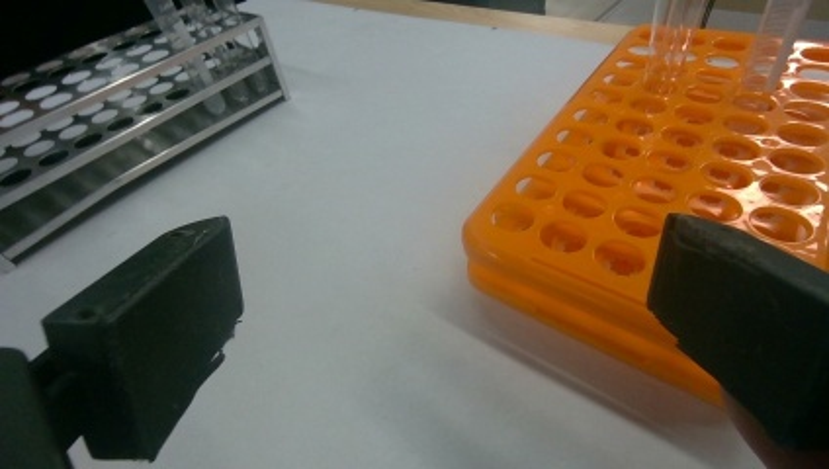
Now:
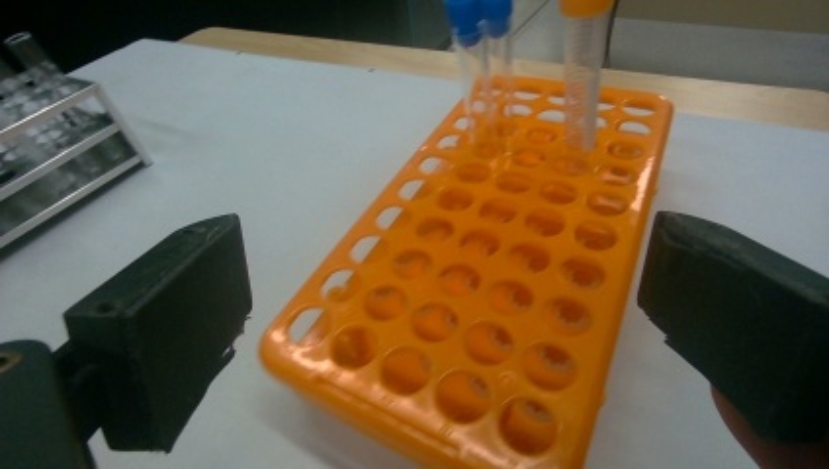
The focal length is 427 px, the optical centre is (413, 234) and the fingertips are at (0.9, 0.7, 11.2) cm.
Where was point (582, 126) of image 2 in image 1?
[763, 71]
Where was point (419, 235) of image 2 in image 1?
[604, 153]
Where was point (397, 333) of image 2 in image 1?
[603, 228]
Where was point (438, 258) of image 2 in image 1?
[629, 172]
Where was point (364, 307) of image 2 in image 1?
[564, 206]
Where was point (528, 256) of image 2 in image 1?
[725, 175]
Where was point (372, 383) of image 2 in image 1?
[587, 265]
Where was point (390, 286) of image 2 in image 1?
[585, 191]
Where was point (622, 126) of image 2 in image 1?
[802, 72]
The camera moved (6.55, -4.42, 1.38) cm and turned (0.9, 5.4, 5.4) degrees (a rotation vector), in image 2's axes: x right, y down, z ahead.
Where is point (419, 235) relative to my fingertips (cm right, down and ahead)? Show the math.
Same point in image 1: (604, 153)
Lens distortion: small
Corrected for the turn = (604, 153) rotated by (-0.9, -5.4, -5.4) degrees = (549, 148)
Disparity in x = 549 - 419 = 130 px
Pixels from centre = 549 - 413 = 136 px
Depth = (focal length * move right - pixels from centre * move ahead) / disparity = (427 * 6.55 - 136 * 1.38) / 130 = (2796.85 - 187.68) / 130 = 2609.17 / 130 = 20.1 cm
Right of the camera = (x - centre x) * depth / focal length = (419 - 413) * 20.1 / 427 = 0.3 cm
Down from the camera = (y - centre y) * depth / focal length = (235 - 234) * 20.1 / 427 = 0.0 cm
From the fingertips = (right, down, depth) - fingertips = (0.3, 0.0, 20.1) - (0.9, 0.7, 11.2) = (-0.6, -0.7, 8.9) cm
If I closed now, would that point be between the fingertips? no
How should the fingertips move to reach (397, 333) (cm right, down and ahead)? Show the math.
Same point in image 1: (603, 228)
Lens distortion: small
Corrected for the turn = (603, 228) rotated by (-0.9, -5.4, -5.4) degrees = (556, 219)
Disparity in x = 556 - 397 = 159 px
Pixels from centre = 556 - 413 = 143 px
Depth = (focal length * move right - pixels from centre * move ahead) / disparity = (427 * 6.55 - 143 * 1.38) / 159 = (2796.85 - 197.34) / 159 = 2599.51 / 159 = 16.3 cm
Right of the camera = (x - centre x) * depth / focal length = (397 - 413) * 16.3 / 427 = -0.6 cm
Down from the camera = (y - centre y) * depth / focal length = (333 - 234) * 16.3 / 427 = 3.8 cm
From the fingertips = (right, down, depth) - fingertips = (-0.6, 3.8, 16.3) - (0.9, 0.7, 11.2) = (-1.5, 3.1, 5.1) cm
If I closed now, would that point be between the fingertips? no
